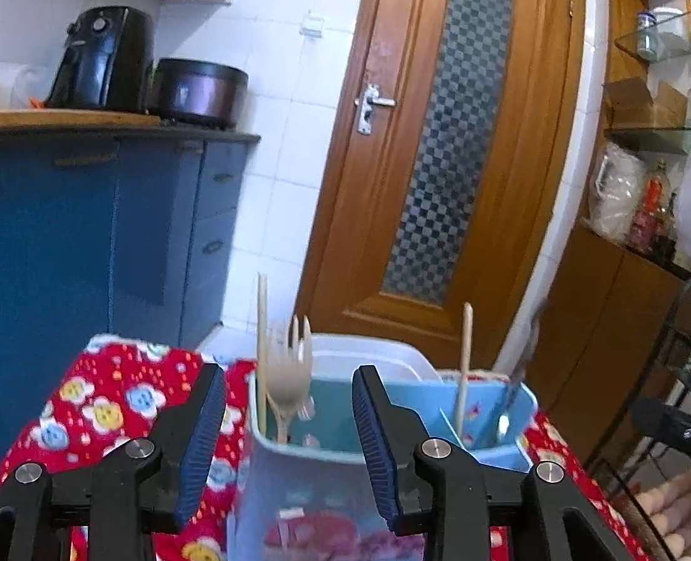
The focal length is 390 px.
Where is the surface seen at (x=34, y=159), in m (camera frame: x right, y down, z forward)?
(-0.409, -0.164, 0.376)

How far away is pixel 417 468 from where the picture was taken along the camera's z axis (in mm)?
76

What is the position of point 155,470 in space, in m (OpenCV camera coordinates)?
(-0.038, 0.040, 0.066)

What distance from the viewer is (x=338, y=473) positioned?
0.528 ft

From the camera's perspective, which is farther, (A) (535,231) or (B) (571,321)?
(A) (535,231)

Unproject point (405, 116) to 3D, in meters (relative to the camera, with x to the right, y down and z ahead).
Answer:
(0.219, -0.558, 1.236)

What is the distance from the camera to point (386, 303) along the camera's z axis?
146.0 centimetres

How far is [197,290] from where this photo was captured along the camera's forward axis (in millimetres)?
1195

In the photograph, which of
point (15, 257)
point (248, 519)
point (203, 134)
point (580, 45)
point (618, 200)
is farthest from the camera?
point (580, 45)

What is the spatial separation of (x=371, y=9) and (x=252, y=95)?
0.537m

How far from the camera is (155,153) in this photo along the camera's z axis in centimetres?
70.8

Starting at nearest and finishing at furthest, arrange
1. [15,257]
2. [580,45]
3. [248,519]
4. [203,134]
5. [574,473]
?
1. [248,519]
2. [574,473]
3. [15,257]
4. [203,134]
5. [580,45]

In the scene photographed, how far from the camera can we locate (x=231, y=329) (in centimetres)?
155.5

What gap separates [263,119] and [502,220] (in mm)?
944

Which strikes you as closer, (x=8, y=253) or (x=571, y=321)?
(x=8, y=253)

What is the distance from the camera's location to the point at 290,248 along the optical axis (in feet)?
4.734

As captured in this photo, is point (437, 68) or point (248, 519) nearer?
point (248, 519)

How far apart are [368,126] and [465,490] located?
4.306ft

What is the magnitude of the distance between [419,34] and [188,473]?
1.421 m

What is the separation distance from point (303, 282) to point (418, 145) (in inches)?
25.73

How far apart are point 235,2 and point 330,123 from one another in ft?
2.014

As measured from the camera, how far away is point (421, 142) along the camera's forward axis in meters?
1.271

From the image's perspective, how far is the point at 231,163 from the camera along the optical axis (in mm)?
1181
